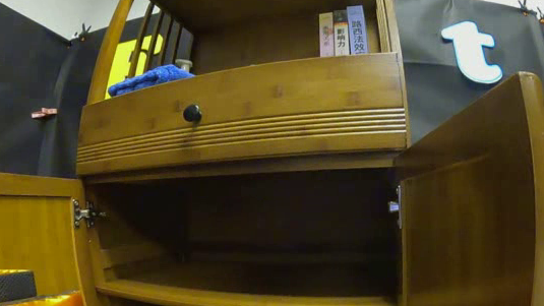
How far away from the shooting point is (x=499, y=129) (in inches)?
4.70

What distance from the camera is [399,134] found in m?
0.38

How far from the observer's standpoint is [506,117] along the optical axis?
112 mm

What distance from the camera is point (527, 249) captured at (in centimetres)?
9.2

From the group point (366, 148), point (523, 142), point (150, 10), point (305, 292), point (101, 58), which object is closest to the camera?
point (523, 142)

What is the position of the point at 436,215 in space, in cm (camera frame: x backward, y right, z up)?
(-22.0, 12.5, -5.2)

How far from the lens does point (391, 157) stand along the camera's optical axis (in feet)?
1.26

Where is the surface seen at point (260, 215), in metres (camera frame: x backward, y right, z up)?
(-0.815, -0.031, -0.177)

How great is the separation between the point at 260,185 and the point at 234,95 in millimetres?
414

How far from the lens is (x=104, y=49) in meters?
0.61

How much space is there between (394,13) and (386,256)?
608mm

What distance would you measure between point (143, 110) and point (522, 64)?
1182 millimetres

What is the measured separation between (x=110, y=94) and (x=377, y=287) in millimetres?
664

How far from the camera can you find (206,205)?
2.819 feet

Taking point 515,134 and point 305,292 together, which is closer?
point 515,134

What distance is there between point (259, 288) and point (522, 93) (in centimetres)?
52.4

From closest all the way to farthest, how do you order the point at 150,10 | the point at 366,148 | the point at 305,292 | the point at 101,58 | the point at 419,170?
1. the point at 419,170
2. the point at 366,148
3. the point at 305,292
4. the point at 101,58
5. the point at 150,10

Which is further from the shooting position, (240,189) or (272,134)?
(240,189)

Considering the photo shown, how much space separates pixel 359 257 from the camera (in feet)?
2.38

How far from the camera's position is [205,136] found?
1.504 ft

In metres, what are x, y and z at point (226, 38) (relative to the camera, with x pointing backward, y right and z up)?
(-0.956, -0.155, 0.405)

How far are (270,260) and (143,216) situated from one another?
0.34 meters
